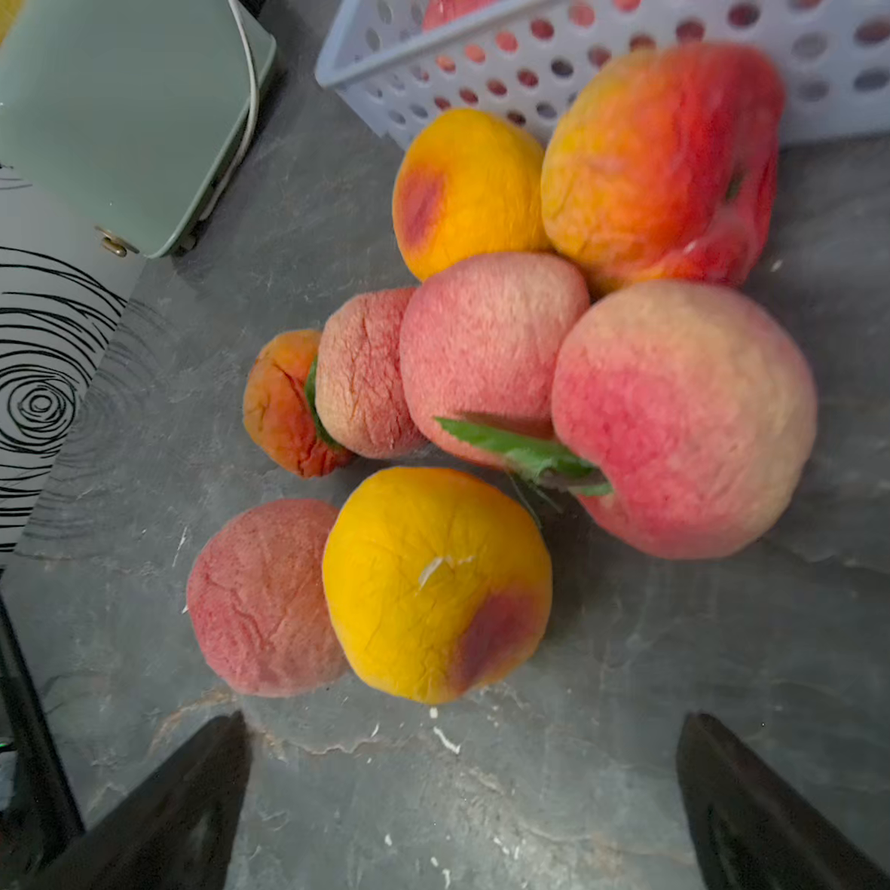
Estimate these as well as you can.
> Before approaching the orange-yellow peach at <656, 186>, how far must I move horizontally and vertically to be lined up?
right by 5.0 centimetres, up by 8.6 centimetres
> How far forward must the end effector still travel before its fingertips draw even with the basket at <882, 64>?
around 10.8 centimetres
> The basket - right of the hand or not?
yes
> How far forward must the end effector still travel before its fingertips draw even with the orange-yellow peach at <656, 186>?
around 8.6 centimetres
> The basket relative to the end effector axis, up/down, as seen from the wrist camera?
up by 11.5 centimetres
